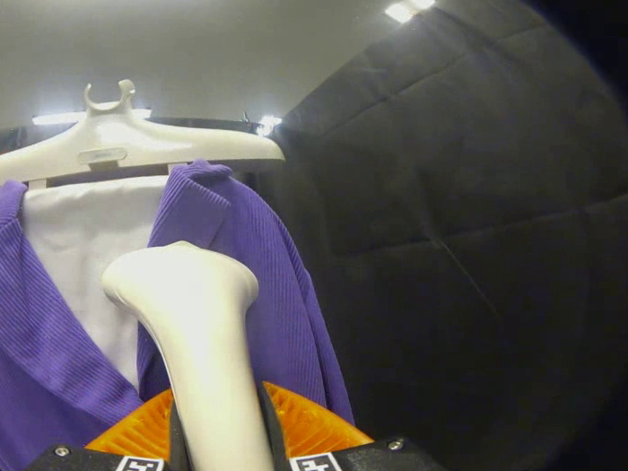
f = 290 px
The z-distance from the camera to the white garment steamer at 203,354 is 11.2 centimetres.
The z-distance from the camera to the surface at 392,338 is 64.4 centimetres.
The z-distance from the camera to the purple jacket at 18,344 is 10.8 centimetres.
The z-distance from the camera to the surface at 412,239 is 63.4 centimetres.
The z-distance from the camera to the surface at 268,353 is 22.2 centimetres.
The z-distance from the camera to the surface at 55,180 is 19.6 centimetres.
